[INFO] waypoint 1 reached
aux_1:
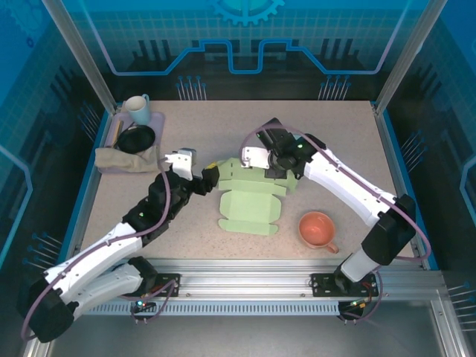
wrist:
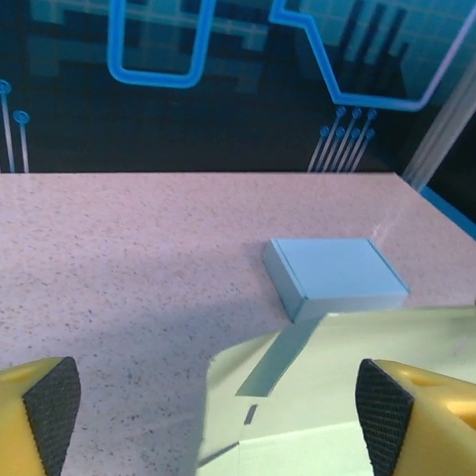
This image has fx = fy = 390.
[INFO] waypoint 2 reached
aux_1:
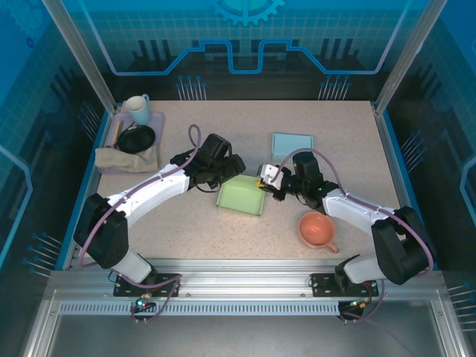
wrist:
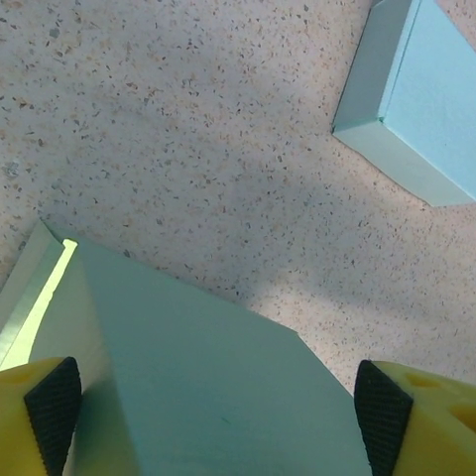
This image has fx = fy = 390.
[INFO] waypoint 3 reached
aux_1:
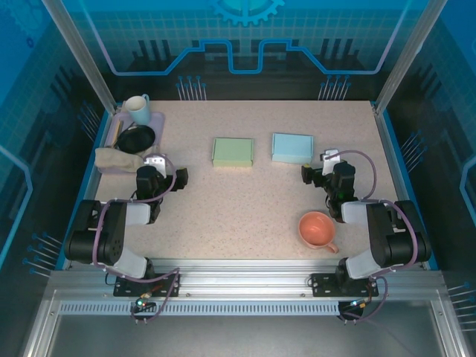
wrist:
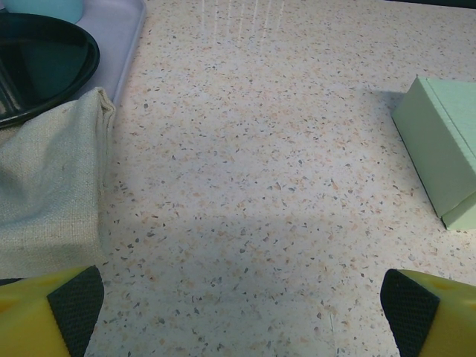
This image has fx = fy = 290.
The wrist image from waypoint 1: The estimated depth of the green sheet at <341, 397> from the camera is 24.9 cm.
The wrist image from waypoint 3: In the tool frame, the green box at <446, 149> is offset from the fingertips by 13.3 cm right, 0.4 cm up and 11.2 cm forward.
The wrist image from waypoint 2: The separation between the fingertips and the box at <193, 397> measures 3.1 cm.
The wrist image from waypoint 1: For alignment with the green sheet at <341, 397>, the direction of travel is right.
